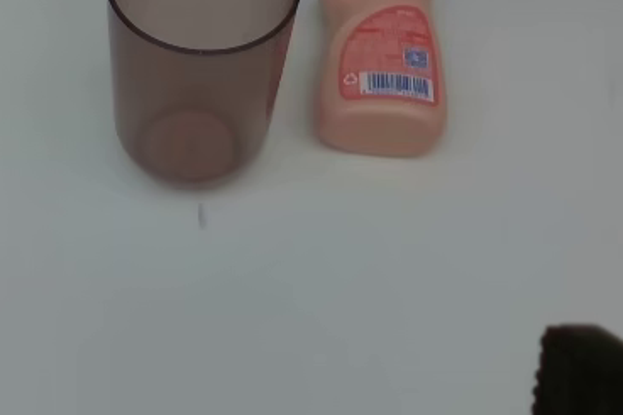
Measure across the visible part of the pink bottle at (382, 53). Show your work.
Actual span ≈ 4.7 cm
Edge pixels: (327, 53), (439, 53)
Span in pixels = 439 − 327 = 112 px
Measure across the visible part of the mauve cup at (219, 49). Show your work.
Actual span ≈ 6.1 cm
Edge pixels: (112, 49), (285, 49)
Span in pixels = 285 − 112 = 173 px
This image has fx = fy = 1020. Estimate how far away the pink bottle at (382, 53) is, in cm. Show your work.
Depth = focal length × actual span ÷ span in pixels = 1020 × 4.7 ÷ 112 = 42.8 cm
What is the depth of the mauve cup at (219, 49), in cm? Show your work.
Depth = focal length × actual span ÷ span in pixels = 1020 × 6.1 ÷ 173 = 36.0 cm
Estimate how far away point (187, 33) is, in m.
0.372
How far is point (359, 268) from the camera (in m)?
0.403
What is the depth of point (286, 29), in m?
0.352
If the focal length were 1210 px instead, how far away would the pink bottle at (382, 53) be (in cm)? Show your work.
Depth = focal length × actual span ÷ span in pixels = 1210 × 4.7 ÷ 112 = 50.8 cm
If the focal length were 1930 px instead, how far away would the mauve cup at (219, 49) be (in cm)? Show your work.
Depth = focal length × actual span ÷ span in pixels = 1930 × 6.1 ÷ 173 = 68.1 cm
